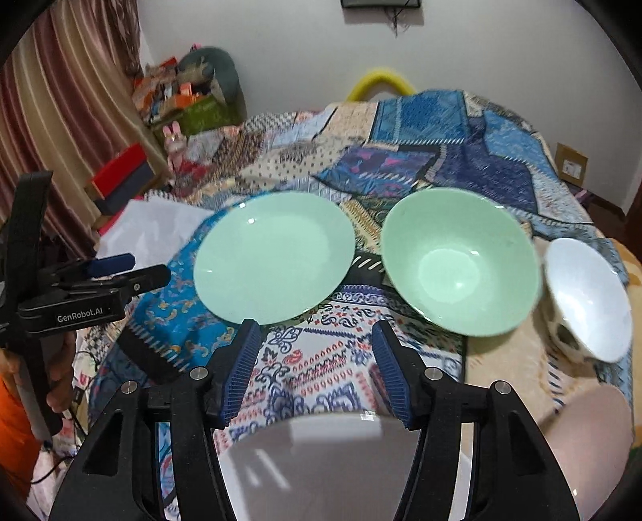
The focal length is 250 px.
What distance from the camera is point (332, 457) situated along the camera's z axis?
123 mm

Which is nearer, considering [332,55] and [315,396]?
[315,396]

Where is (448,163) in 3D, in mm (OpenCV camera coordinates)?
(243, -184, 369)

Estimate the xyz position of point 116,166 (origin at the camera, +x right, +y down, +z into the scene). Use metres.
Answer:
(-0.766, -0.389, 0.677)

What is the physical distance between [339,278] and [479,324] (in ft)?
0.42

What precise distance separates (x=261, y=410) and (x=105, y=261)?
0.674ft

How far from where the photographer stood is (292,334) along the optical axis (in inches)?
8.41

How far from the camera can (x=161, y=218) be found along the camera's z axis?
0.59 meters

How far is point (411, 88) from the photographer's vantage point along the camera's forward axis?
3.398 ft

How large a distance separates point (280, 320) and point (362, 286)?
7.8 centimetres

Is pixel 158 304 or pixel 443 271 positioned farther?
pixel 158 304

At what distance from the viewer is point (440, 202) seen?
21.0cm

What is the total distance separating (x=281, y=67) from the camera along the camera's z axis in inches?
45.01

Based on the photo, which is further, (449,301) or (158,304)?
(158,304)

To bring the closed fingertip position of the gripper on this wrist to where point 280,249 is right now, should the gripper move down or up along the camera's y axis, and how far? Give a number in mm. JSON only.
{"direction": "up", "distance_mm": 55}

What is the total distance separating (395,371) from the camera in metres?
0.08

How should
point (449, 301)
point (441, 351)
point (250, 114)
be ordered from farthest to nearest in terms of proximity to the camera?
point (250, 114)
point (449, 301)
point (441, 351)

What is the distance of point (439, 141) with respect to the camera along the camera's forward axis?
1.523 ft

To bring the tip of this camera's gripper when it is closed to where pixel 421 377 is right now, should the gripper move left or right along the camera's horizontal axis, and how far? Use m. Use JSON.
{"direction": "right", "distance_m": 0.036}

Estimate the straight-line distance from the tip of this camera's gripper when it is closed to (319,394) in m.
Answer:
0.06

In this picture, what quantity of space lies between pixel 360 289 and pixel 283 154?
406mm

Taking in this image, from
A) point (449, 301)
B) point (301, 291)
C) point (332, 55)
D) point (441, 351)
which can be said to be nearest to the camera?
point (441, 351)

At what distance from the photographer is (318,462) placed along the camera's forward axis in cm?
12.2

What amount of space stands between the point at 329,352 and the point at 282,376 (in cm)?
4.2

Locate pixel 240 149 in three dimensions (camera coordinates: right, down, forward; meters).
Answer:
(-0.274, -0.444, 0.837)

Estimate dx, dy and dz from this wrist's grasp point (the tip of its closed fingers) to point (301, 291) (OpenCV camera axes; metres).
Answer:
(-0.012, -0.013, 0.106)

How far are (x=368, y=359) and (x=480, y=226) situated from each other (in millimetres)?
165
